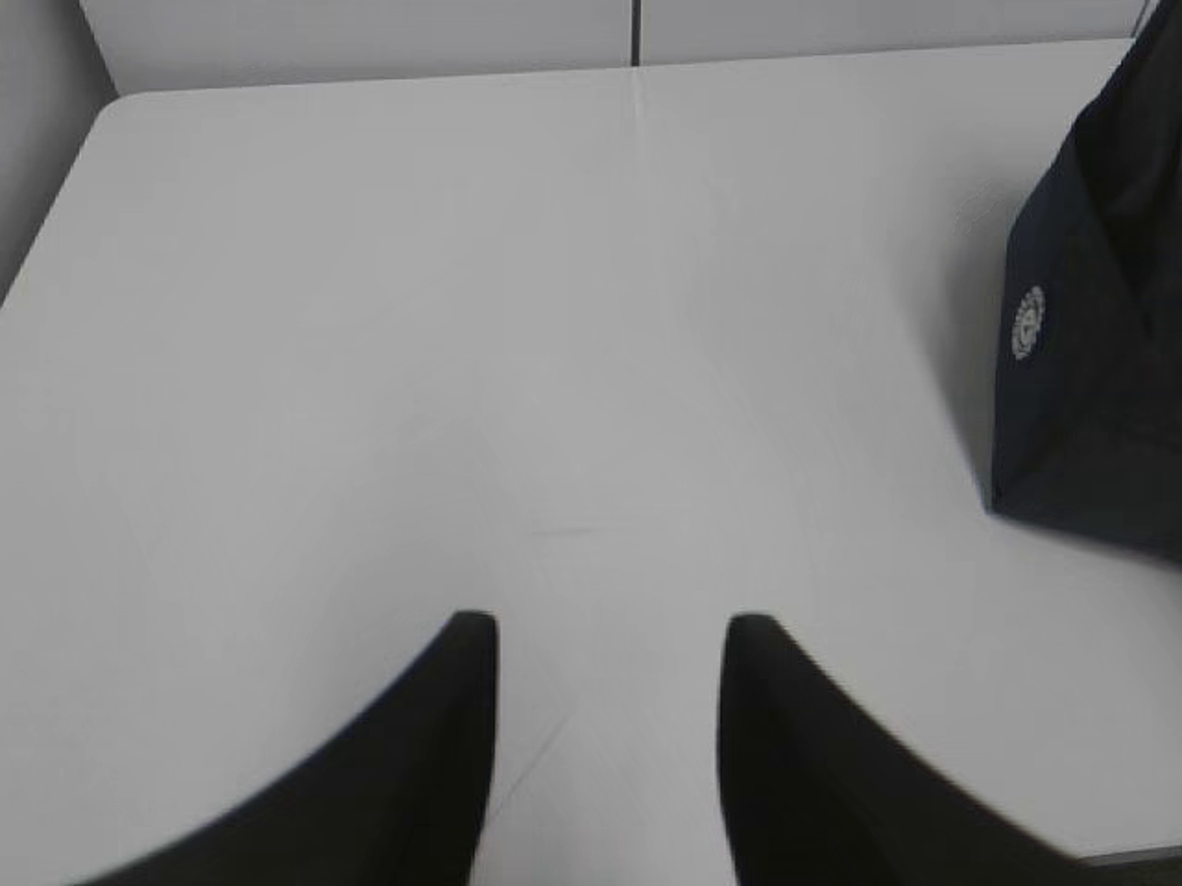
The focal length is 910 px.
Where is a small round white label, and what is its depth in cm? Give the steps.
Pixel: (1029, 323)
Edge pixels: (1018, 360), (1037, 285)
Apparent size = √((1037 − 1018)² + (360 − 285)²) = 77 px
Actual size ≈ 3.5 cm
Depth = focal length × actual size / apparent size = 910 × 3.5 / 77 = 41.4 cm
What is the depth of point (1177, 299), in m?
0.318
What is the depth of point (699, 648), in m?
0.373
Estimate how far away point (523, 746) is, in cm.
34.6
